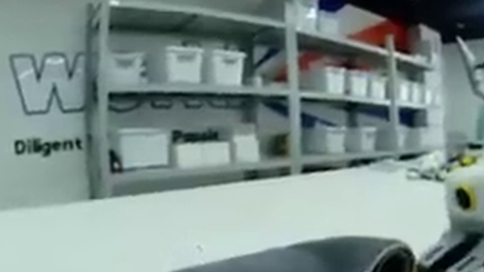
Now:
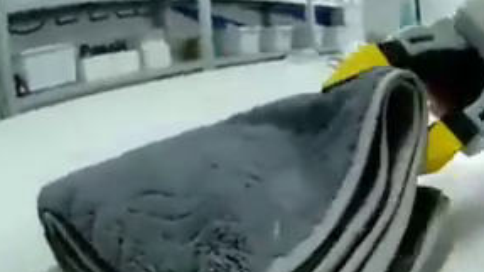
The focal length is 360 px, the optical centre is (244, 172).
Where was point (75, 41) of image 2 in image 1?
[169, 126]
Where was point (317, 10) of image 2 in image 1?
[401, 112]
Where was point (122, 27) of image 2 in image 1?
[214, 117]
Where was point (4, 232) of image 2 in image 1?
out of view
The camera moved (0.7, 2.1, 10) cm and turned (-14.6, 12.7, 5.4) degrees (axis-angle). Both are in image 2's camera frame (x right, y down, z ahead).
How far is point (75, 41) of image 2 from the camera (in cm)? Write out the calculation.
In image 1: (169, 126)
Lens distortion: too large to triangulate
Depth ≈ 243.7 cm
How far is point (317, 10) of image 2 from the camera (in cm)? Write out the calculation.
In image 1: (401, 112)
Lens distortion: too large to triangulate
Depth ≈ 451.0 cm
